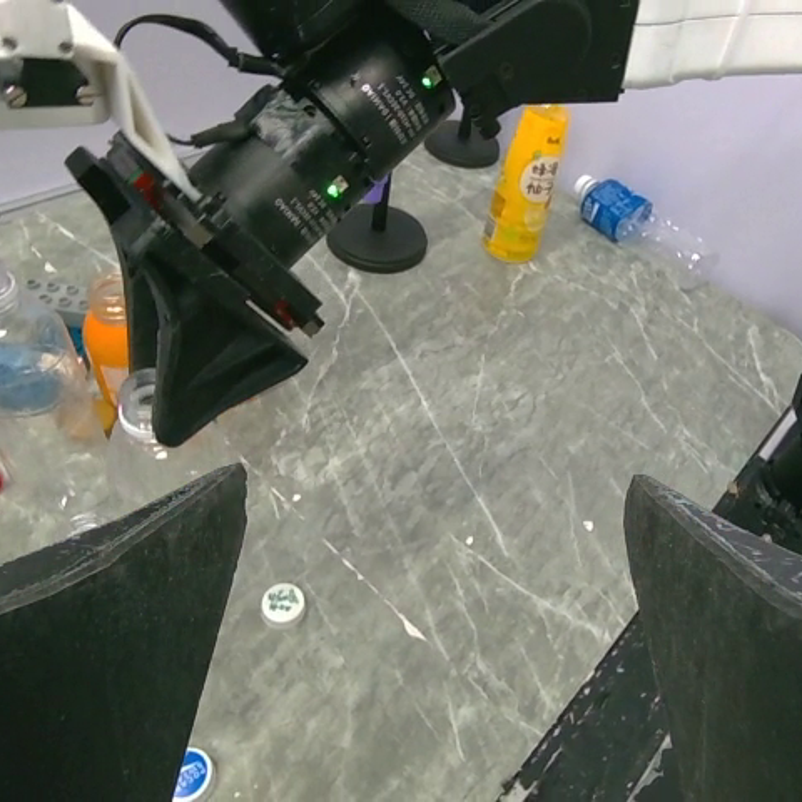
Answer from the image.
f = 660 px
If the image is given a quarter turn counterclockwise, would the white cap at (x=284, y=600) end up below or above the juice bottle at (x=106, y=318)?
Above
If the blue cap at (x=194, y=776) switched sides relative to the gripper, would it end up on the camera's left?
No
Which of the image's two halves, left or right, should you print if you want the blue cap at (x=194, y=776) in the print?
Left
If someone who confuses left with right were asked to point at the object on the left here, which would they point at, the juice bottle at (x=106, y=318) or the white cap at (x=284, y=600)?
The white cap
